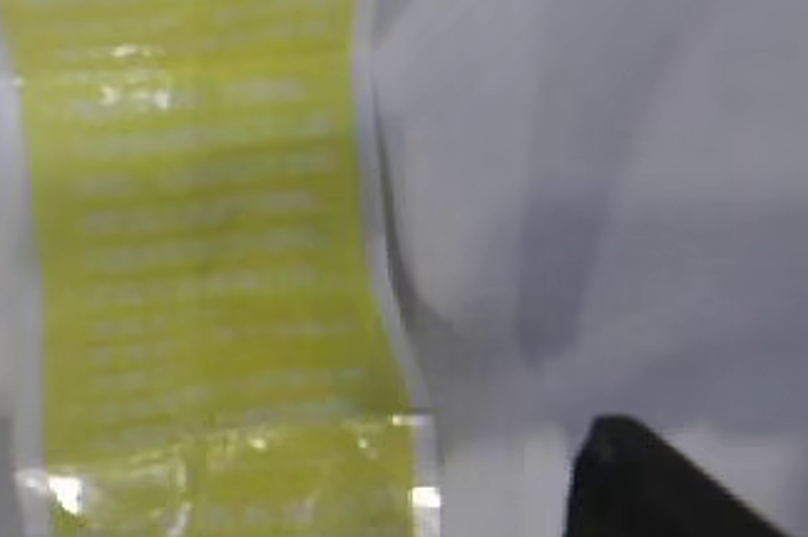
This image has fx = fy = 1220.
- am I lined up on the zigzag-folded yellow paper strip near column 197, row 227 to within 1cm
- No.
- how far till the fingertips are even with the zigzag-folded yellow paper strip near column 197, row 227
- 11mm.
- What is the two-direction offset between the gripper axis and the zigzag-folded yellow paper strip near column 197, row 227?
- Left 4mm, up 20mm.
